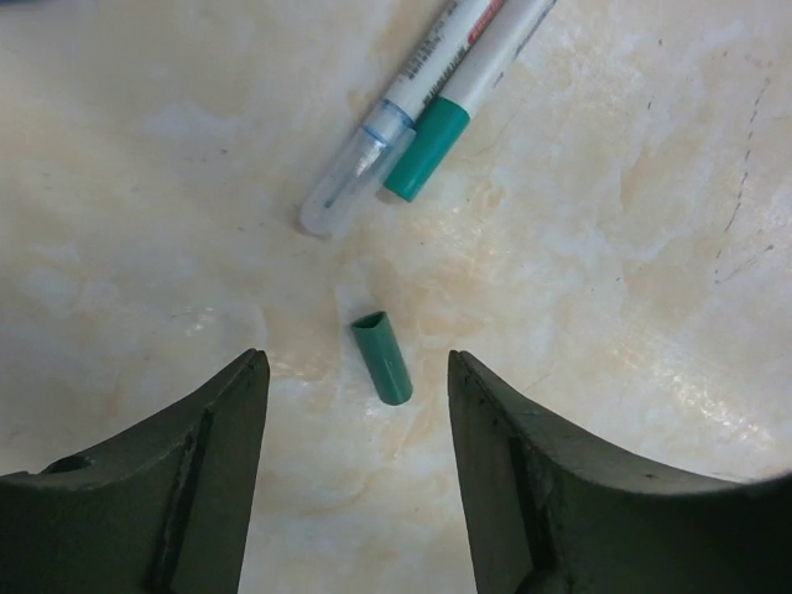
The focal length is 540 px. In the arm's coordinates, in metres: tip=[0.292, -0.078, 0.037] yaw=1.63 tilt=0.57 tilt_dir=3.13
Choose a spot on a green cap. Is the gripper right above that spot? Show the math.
Green cap: at (444, 120)
Spot straight below the gripper: (352, 331)
Gap right in the picture ≈ 0.026 m
Gap up in the picture ≈ 0.066 m
Picture right, in the arm's axes = (cos(yaw), sin(yaw)) = (cos(1.63), sin(1.63)) = (-0.059, 0.998)
Picture up, in the arm's axes = (-sin(yaw), cos(yaw)) = (-0.998, -0.059)
Move = gap right × picture right + gap up × picture up = 0.026 × (-0.059, 0.998) + 0.066 × (-0.998, -0.059) = (-0.067, 0.022) m
New position = tip + move = (0.292, -0.078) + (-0.067, 0.022) = (0.225, -0.056) m
Distance to move = √((-0.067)² + 0.022²) = 0.071 m
Lined up (within 0.02 m)? 0.071 ≥ 0.02, so no
